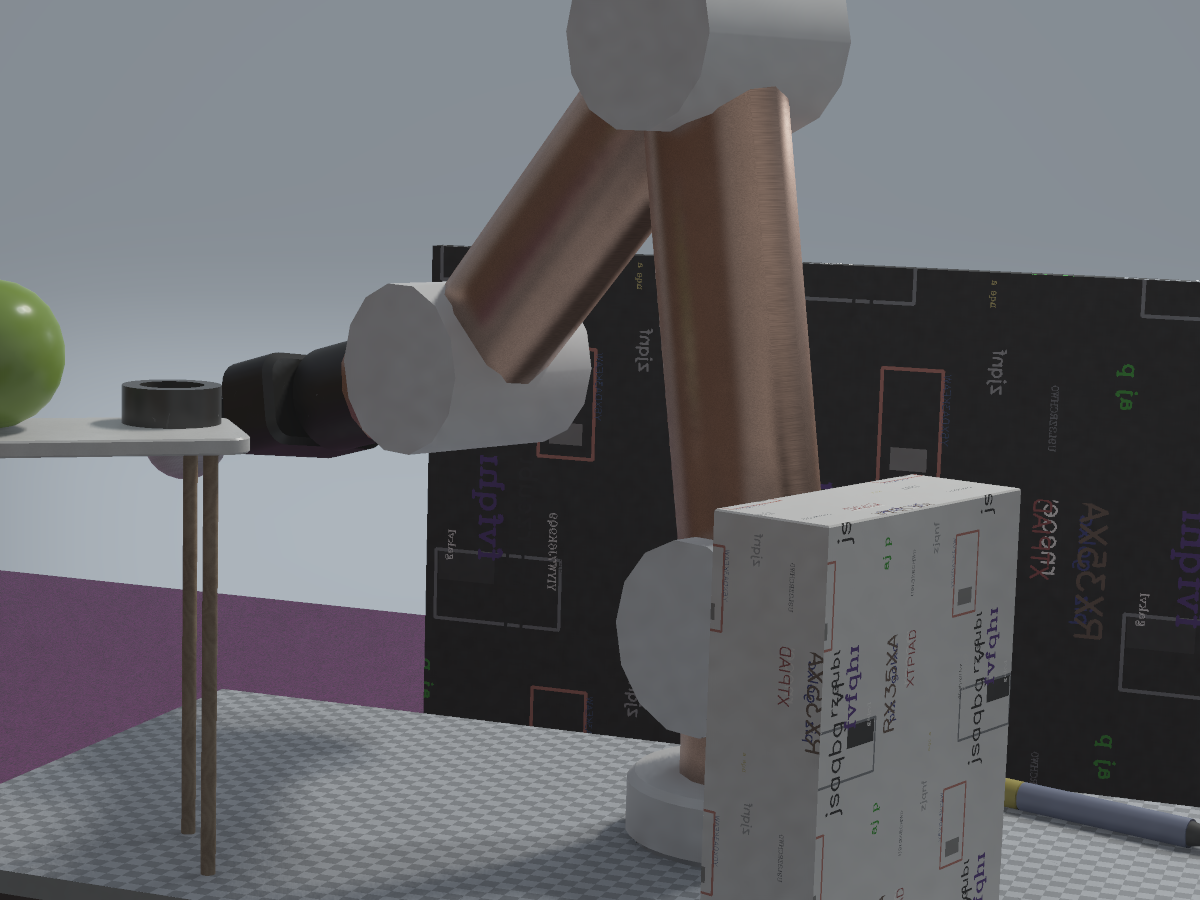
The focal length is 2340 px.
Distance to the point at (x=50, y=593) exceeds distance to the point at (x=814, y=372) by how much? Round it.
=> 15 ft.
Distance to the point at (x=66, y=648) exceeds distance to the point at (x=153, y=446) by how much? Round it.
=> 15 ft.
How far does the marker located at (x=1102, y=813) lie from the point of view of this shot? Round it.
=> 4 ft.
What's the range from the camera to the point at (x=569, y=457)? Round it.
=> 6 ft.
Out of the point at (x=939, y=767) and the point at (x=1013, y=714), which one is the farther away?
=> The point at (x=1013, y=714).
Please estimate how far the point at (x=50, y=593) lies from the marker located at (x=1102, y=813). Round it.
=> 18 ft.
